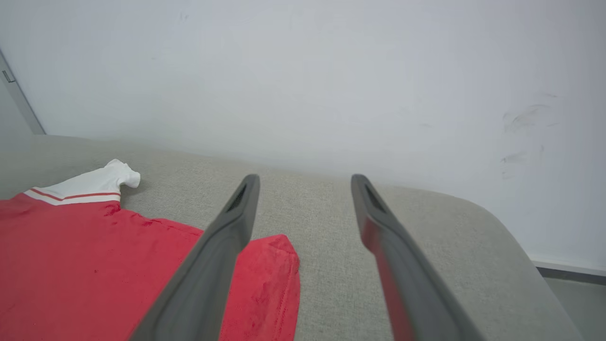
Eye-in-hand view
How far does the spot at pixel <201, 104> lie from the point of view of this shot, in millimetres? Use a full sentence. The camera is separated from the spot at pixel <201, 104> by 591 millimetres.
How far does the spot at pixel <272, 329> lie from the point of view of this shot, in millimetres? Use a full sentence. The camera is separated from the spot at pixel <272, 329> by 204 millimetres.
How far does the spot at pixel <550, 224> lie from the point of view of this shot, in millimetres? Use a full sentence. The camera is separated from the spot at pixel <550, 224> by 558 millimetres.
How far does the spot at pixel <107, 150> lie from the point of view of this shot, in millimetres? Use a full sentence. The camera is separated from the spot at pixel <107, 150> by 477 millimetres.
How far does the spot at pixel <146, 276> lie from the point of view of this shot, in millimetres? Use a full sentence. The camera is separated from the spot at pixel <146, 276> by 235 millimetres.
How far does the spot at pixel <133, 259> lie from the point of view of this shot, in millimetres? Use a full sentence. The camera is separated from the spot at pixel <133, 259> by 252 millimetres.
